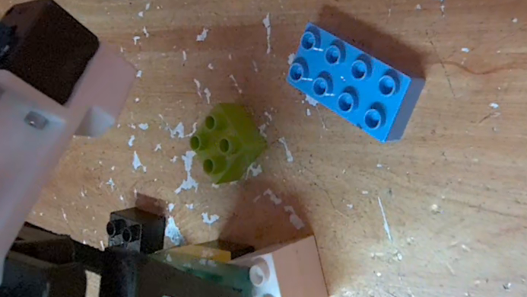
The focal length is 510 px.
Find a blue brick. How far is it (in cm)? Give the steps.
Position in the image: (334, 72)
Edge pixels: (295, 56), (410, 115)
Size in the image = sqrt((410 - 295)^2 + (115 - 56)^2) = 129 px
Real size: about 6.6 cm
Distance = focal length * real size / size in the image = 510 * 6.6 / 129 = 26.1 cm
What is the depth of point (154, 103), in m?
0.347
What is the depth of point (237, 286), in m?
0.235
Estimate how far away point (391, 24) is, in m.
0.256
